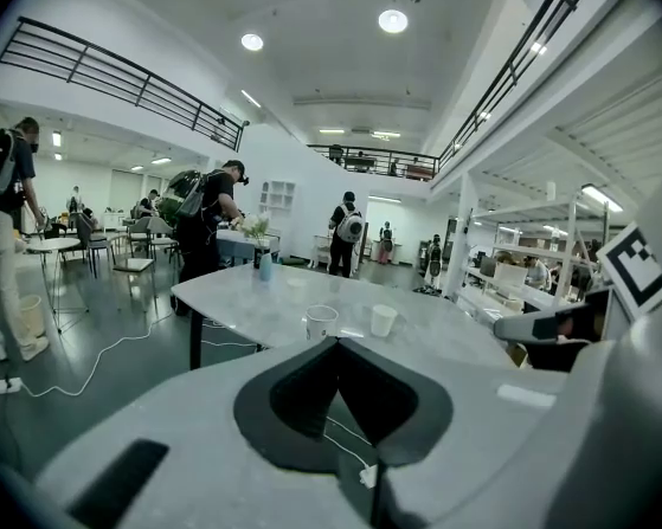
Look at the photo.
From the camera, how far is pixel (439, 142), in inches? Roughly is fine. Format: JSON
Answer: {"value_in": 167}
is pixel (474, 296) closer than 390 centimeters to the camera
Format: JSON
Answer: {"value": true}
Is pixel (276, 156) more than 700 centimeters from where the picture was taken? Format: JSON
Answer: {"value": false}
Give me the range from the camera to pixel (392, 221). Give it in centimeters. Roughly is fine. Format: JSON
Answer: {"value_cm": 542}
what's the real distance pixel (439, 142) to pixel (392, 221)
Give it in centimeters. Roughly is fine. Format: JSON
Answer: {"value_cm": 300}
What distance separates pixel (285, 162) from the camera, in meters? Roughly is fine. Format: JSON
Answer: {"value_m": 4.02}
